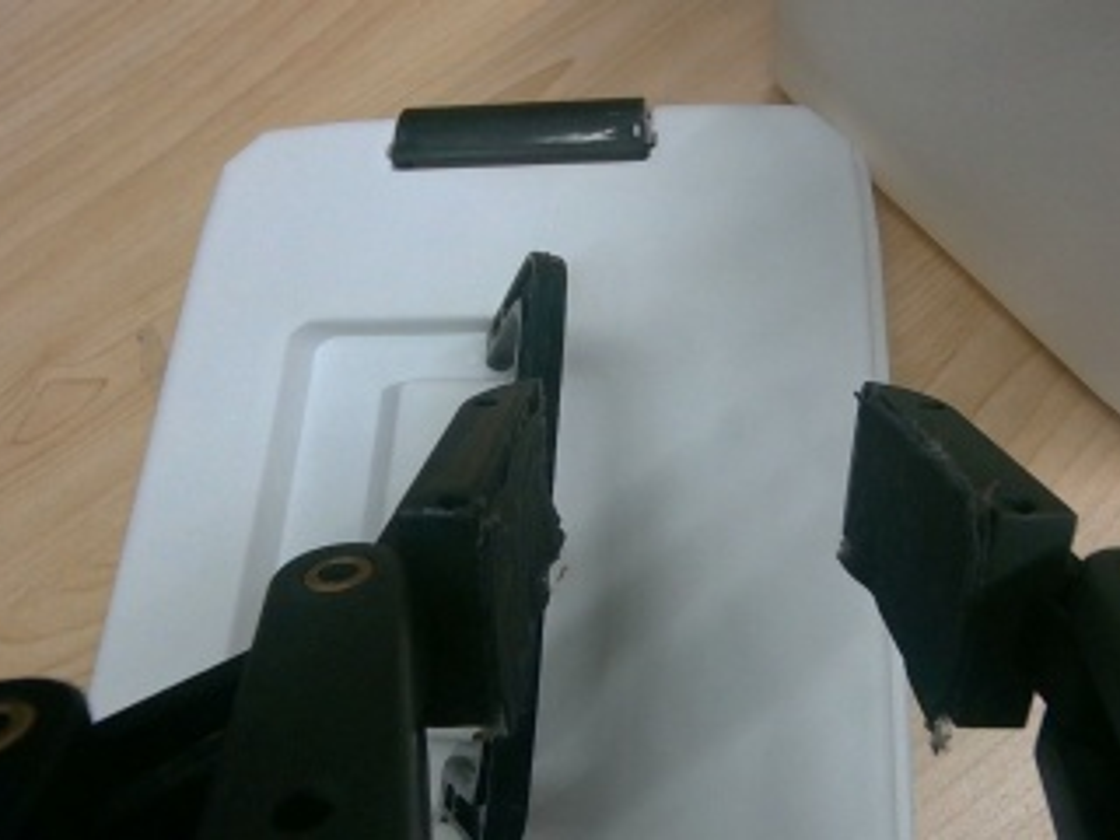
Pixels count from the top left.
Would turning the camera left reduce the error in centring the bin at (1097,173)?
No

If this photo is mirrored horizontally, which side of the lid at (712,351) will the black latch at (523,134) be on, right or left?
Right

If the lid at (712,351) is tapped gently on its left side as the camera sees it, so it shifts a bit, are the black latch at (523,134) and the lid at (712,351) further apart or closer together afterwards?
Further apart

